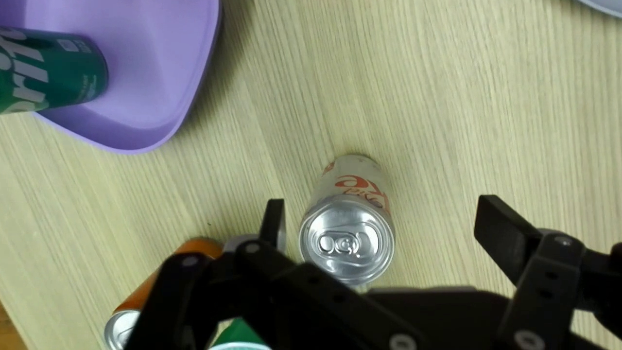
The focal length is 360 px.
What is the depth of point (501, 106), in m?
0.268
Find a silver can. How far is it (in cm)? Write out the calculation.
Position in the image: (346, 229)
Endpoints: (310, 202), (393, 235)
Size in the image = √((393 − 310)² + (235 − 202)²) = 89 px
Actual size ≈ 5.1 cm
Distance from the camera = focal length × actual size ÷ size in the image = 360 × 5.1 ÷ 89 = 20.6 cm
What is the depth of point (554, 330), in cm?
7.1
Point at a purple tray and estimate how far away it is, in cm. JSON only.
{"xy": [152, 34], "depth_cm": 29.0}
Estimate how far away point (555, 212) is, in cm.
28.1
